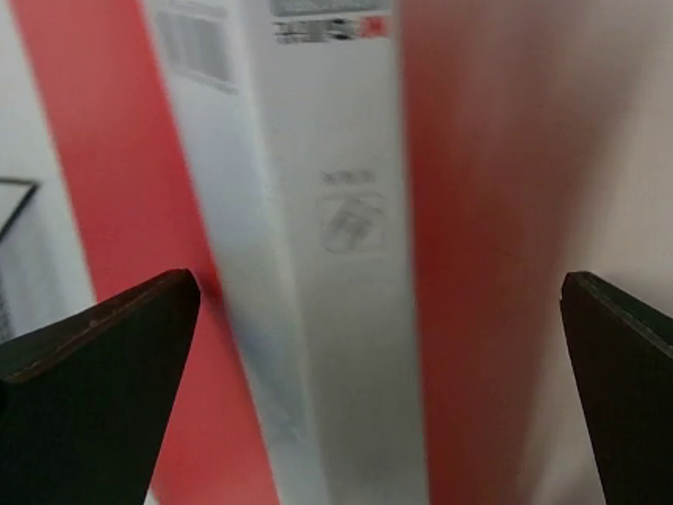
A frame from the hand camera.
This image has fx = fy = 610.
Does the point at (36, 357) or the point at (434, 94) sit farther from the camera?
point at (434, 94)
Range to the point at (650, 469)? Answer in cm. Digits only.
9.5
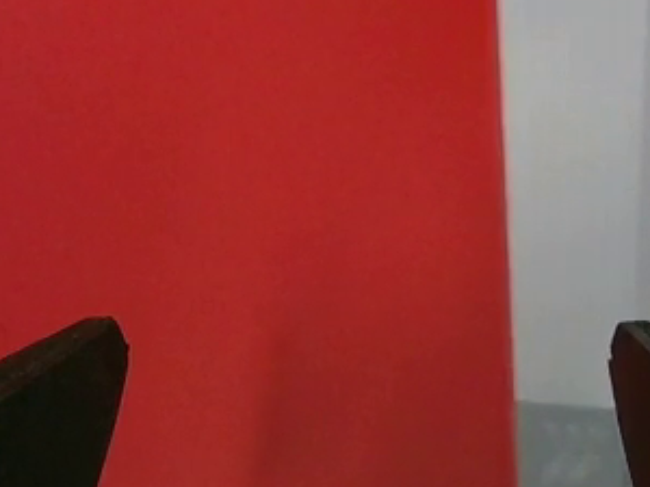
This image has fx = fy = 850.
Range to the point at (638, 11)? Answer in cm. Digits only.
17.9
